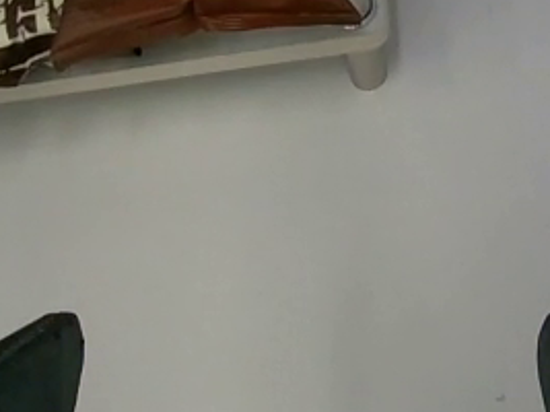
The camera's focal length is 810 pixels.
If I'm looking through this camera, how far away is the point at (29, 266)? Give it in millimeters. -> 544 mm
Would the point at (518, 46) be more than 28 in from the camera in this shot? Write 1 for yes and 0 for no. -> 0
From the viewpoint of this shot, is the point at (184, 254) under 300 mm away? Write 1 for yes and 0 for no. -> 0
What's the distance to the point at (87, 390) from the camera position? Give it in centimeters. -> 49.1 cm
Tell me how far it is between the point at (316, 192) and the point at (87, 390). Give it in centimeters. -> 18.5 cm
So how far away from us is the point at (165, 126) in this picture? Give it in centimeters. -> 56.7 cm
